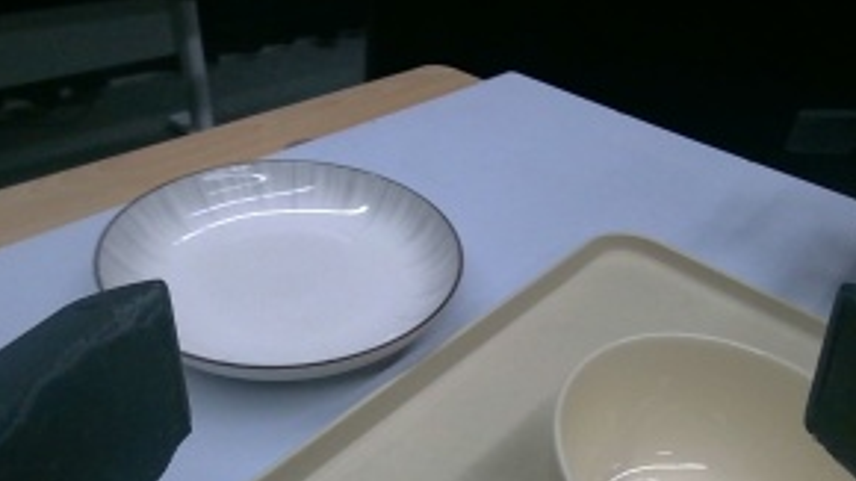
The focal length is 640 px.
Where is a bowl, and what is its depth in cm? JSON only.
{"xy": [305, 255], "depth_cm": 37.1}
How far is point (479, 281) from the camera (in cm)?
37.6
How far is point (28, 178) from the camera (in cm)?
164.9
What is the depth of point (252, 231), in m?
0.38
